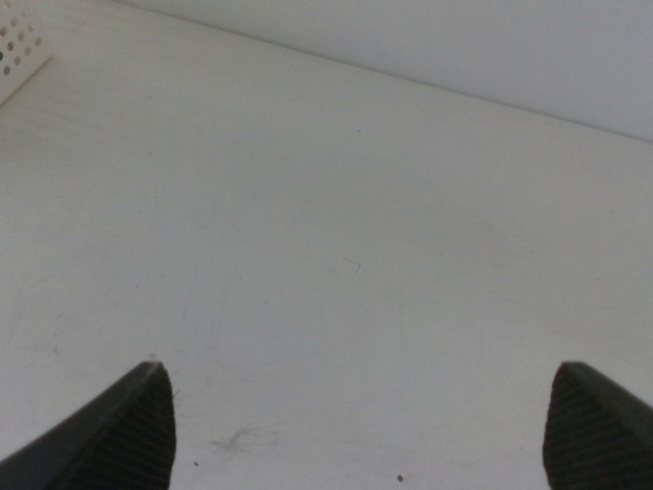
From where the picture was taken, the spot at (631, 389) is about 40.4 centimetres away.
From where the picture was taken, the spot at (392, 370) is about 41.8 centimetres away.
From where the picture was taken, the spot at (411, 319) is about 44.3 centimetres away.
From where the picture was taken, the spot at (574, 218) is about 49.3 centimetres away.
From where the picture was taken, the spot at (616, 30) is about 46.8 centimetres away.
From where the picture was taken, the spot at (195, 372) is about 42.2 centimetres away.
